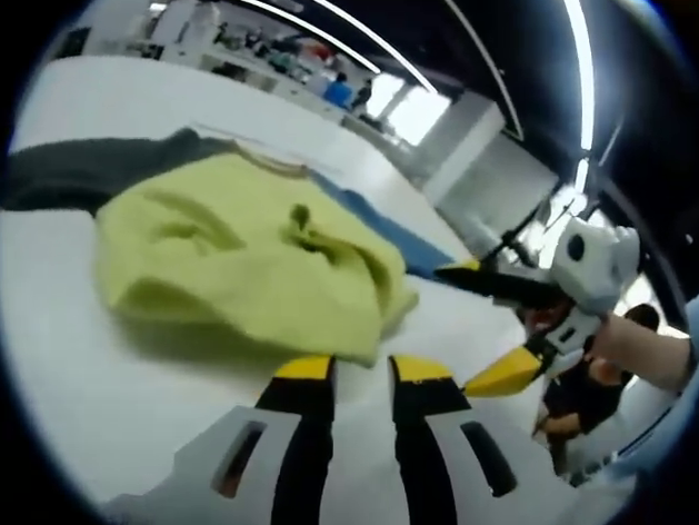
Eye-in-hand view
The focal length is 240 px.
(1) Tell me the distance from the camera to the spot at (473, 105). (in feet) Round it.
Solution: From the viewpoint of this photo, the spot at (473, 105) is 10 ft away.
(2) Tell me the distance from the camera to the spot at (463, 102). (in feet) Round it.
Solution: From the viewpoint of this photo, the spot at (463, 102) is 11 ft away.
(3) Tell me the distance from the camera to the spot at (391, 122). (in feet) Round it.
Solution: From the viewpoint of this photo, the spot at (391, 122) is 16 ft away.
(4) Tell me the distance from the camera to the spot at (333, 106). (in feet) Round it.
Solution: From the viewpoint of this photo, the spot at (333, 106) is 6 ft away.
